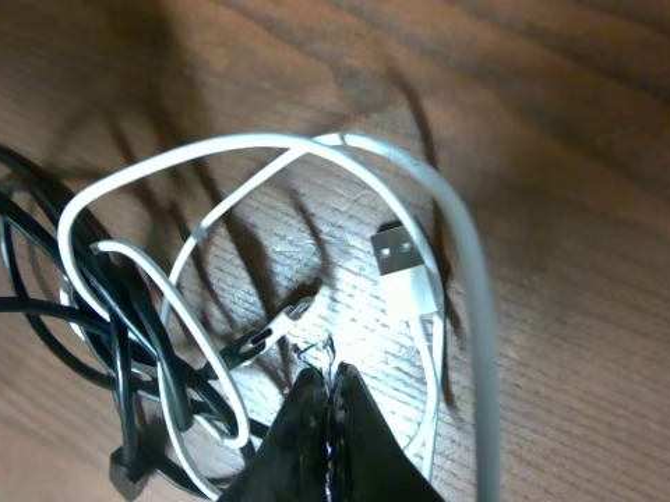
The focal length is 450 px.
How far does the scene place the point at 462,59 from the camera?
4.64 inches

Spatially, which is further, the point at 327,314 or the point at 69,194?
the point at 69,194

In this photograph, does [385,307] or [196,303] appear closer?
[385,307]

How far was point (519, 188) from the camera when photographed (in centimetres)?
12.1

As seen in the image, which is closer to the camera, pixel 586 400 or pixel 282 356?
pixel 586 400

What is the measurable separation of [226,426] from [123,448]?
0.04m

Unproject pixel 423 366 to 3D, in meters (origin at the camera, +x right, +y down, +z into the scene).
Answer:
(0.027, 0.035, 0.140)

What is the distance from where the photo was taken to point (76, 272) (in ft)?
0.48

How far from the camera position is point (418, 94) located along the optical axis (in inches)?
4.84

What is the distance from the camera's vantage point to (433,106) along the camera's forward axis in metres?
0.12

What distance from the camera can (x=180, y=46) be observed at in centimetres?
13.9

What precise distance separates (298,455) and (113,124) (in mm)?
137

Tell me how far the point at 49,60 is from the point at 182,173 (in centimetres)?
6.5

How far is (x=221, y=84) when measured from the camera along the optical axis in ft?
0.46

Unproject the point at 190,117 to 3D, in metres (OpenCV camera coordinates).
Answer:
(-0.047, -0.043, 0.144)

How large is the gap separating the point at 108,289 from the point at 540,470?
14.7cm

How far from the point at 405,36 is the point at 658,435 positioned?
12.8 cm

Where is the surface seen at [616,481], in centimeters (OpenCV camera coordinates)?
(8.1, 6.6, 13.2)

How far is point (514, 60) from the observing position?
11.5 cm

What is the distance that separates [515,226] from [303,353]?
0.253 ft

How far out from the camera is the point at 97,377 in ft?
0.59
